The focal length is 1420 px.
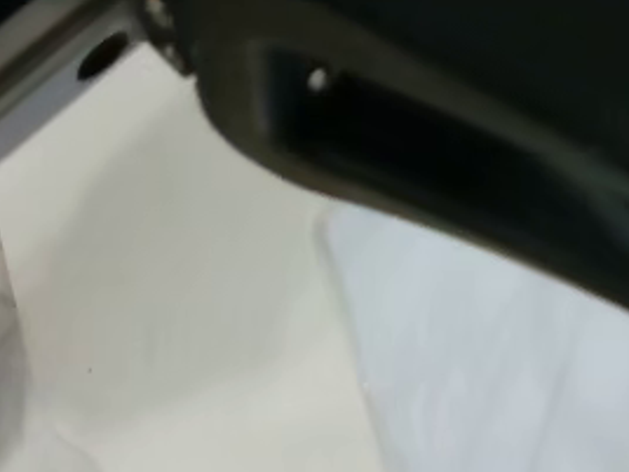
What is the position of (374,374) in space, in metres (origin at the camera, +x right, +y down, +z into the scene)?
(0.016, 0.038, 0.393)

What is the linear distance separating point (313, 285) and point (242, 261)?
3.9 centimetres

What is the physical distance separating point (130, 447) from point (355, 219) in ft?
0.388

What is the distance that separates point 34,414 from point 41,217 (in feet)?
1.749

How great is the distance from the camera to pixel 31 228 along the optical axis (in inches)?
22.64

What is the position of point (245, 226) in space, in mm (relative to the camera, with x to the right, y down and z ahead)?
(-22, -3, 462)

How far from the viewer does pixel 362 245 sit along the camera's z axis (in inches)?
16.29

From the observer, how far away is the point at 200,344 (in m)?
0.462

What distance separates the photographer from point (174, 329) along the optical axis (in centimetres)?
47.5

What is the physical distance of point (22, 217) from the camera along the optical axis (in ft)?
1.916

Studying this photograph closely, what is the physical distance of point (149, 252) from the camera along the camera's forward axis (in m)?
0.503

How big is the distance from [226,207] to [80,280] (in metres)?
0.086

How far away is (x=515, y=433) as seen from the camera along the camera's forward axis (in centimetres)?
34.6

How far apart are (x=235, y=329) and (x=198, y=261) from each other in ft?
0.123

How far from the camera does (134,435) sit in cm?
47.5

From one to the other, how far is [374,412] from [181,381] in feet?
0.315

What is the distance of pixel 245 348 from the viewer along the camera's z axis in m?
0.442

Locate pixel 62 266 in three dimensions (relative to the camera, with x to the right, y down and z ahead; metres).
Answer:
(-0.095, 0.012, 0.547)
